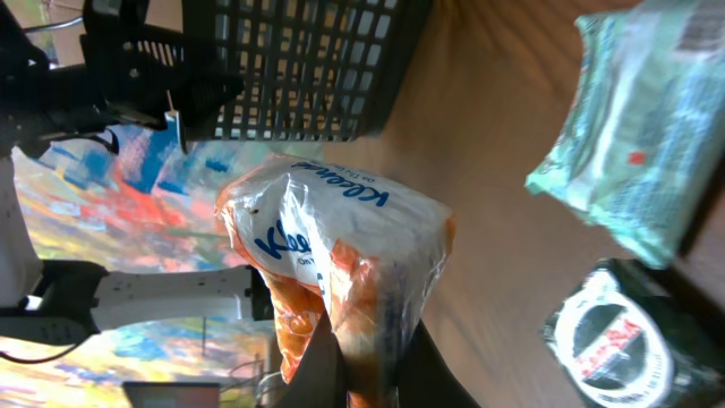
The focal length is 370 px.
| 3D distance between the surface at (690, 217) and the surface at (249, 379) (inches) | 77 |
| distant one of the surface at (446, 52), the surface at (249, 379) | surface at (249, 379) |
| Euclidean distance the surface at (486, 317) to the surface at (446, 52) (inches) | 11 |
| the surface at (690, 217) vs the surface at (569, 329) farther | surface at (569, 329) |
| the surface at (659, 329) camera range (inches) | 6 |
| the surface at (57, 295) depth estimate (inches) | 18 |
| depth at the surface at (486, 317) (inches) | 12 |
